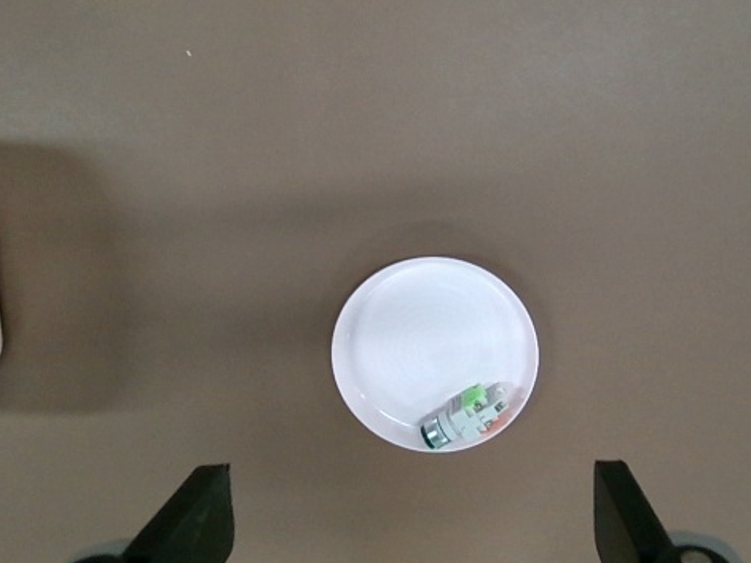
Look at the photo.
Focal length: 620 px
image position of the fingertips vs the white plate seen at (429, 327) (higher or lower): lower
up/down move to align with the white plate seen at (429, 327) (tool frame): down by 5.7 centimetres
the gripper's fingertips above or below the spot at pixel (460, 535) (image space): above
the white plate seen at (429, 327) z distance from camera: 56.1 centimetres
